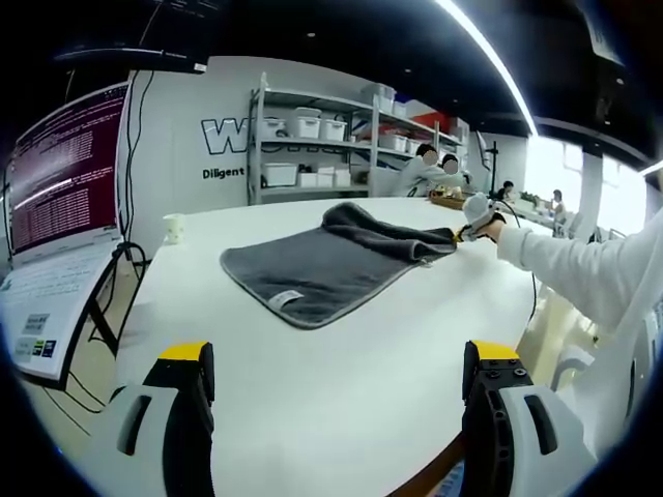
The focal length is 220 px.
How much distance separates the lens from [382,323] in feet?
0.971

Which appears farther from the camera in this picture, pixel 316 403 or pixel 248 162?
pixel 248 162

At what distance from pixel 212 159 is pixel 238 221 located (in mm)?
2021

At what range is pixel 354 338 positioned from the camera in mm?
268

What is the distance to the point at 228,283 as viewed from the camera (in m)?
0.375

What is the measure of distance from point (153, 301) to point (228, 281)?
158 millimetres

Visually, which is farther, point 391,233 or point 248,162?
point 248,162

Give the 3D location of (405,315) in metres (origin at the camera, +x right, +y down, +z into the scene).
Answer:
(0.108, 0.103, 0.314)

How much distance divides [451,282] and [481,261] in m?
0.201

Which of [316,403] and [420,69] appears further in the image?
[420,69]

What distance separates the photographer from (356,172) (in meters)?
3.184

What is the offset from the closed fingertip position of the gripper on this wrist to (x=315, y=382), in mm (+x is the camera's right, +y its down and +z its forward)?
(-18, 91, 75)

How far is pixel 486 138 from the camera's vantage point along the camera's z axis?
4645mm

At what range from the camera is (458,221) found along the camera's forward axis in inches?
39.55

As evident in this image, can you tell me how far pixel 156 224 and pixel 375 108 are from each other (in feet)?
10.241

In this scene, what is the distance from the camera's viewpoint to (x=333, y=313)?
308 mm

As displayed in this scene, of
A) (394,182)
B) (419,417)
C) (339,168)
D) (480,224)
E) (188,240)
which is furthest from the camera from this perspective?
(339,168)

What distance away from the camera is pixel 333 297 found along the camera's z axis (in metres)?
0.342

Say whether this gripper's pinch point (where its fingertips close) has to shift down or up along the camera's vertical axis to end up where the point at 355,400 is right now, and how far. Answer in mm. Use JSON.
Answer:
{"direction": "down", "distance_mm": 100}

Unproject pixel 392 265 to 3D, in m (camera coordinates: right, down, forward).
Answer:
(0.122, 0.037, 0.460)

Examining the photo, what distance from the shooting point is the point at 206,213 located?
3.049ft

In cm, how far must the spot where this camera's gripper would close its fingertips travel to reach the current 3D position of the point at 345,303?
21.0

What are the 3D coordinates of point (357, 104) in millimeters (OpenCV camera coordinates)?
(286, -1828, 2336)

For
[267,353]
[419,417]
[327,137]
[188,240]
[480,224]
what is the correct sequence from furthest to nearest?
[327,137] > [188,240] > [480,224] > [267,353] > [419,417]

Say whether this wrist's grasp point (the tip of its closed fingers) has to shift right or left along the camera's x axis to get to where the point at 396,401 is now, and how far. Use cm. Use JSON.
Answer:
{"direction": "right", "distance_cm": 6.4}

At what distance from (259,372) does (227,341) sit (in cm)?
6.9

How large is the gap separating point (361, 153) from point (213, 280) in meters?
3.355
